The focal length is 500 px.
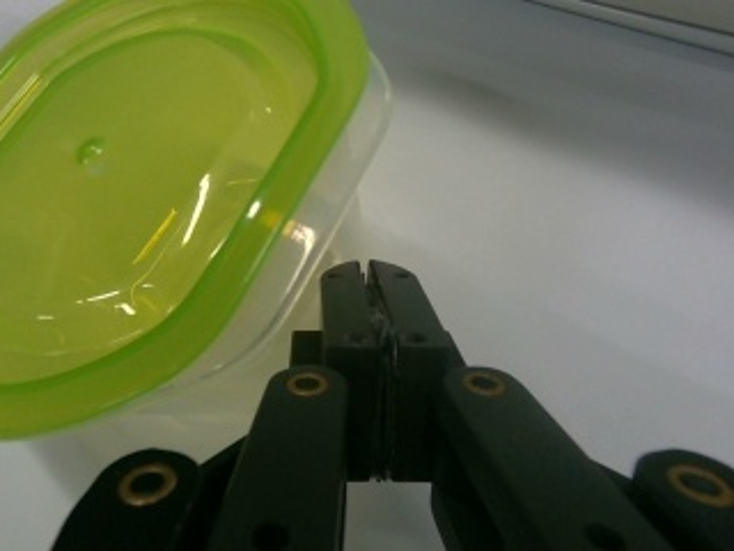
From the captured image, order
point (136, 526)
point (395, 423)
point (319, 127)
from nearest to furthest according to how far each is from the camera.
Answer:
1. point (136, 526)
2. point (395, 423)
3. point (319, 127)

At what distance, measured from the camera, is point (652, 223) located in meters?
0.127

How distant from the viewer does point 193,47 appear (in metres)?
0.185

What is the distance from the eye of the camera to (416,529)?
0.109 meters

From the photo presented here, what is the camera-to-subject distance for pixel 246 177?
16.0cm

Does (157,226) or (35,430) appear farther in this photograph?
(157,226)

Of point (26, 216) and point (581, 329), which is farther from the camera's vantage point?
point (26, 216)

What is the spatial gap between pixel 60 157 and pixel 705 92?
0.208 metres

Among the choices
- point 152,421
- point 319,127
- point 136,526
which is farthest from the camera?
point 319,127

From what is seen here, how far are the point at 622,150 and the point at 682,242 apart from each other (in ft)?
0.095

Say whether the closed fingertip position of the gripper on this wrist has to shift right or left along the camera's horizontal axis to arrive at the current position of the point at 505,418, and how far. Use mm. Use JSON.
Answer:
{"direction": "right", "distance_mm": 19}

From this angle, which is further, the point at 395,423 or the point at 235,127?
the point at 235,127

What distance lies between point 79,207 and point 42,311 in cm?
3.9

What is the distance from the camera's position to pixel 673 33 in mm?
145

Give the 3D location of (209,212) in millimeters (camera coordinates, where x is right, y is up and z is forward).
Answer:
(-51, 20, 157)

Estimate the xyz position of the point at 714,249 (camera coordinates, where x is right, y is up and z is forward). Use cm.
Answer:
(8.0, 0.6, 12.2)

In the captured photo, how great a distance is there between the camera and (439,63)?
16.3 centimetres

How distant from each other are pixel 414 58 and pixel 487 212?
0.210ft

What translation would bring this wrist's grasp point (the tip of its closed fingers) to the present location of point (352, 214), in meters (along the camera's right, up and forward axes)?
(-0.003, 0.023, 0.025)

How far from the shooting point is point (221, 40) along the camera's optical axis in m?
0.183

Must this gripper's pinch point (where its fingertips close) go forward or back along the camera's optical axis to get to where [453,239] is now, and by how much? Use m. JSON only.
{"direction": "forward", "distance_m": 0.023}

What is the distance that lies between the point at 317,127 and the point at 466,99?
0.151ft

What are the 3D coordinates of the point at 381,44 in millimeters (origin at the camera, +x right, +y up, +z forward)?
(5, 79, 172)

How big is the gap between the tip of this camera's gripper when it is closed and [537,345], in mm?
43

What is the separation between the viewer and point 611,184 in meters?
0.134

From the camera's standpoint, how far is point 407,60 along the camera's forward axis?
0.166 metres

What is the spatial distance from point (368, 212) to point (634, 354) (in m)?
0.073
